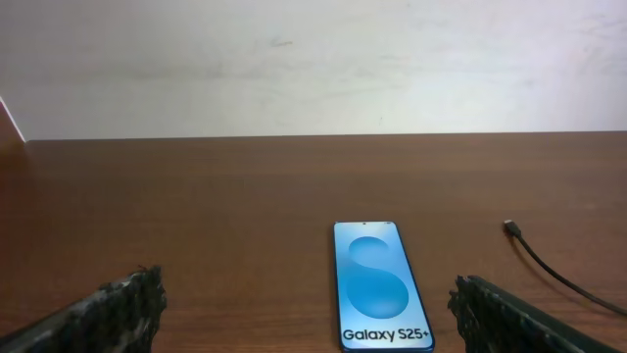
Question: Operator question: is the phone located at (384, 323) to the gripper's left in this view?
Answer: No.

Question: How far to go forward till I'm level with the phone? In m, please. Use a full sentence.
Answer: Depth-wise, along the approach, the phone lies in front of the fingers by 0.116 m.

Question: On the wrist camera, does the arm need to shift up or down to be pointed dead at the phone? Use a full sentence.
Answer: As shown by the wrist cam, the gripper reaches the phone in aim by moving down.

